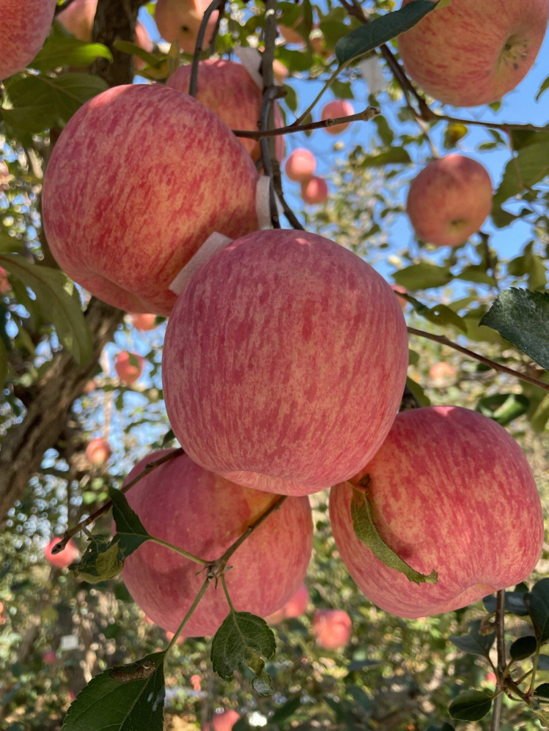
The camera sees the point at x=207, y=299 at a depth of 10.8 inches.
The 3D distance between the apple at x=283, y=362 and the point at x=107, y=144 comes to 4.5 inches.
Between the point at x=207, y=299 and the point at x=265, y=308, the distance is 0.9 inches.
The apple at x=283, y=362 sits 10.2 inches from the camera.
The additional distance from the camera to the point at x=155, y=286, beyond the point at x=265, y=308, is 2.1 inches.
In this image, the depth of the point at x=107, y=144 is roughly 12.0 inches.
